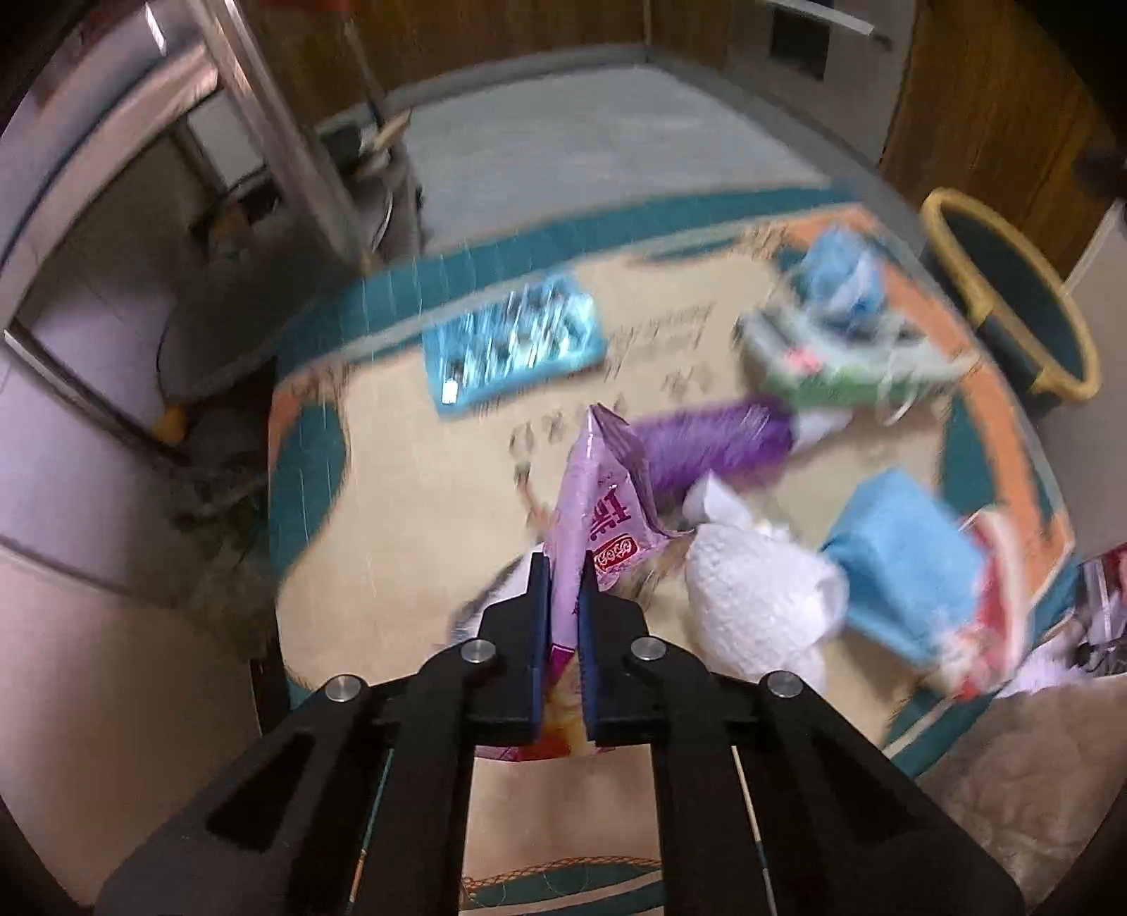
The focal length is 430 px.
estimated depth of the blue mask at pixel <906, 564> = 5 inches
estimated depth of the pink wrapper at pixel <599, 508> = 5 inches
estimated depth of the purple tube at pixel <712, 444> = 7 inches
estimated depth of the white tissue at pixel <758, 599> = 5 inches
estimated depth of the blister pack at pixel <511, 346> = 9 inches
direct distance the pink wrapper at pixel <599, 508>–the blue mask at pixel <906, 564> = 5 inches
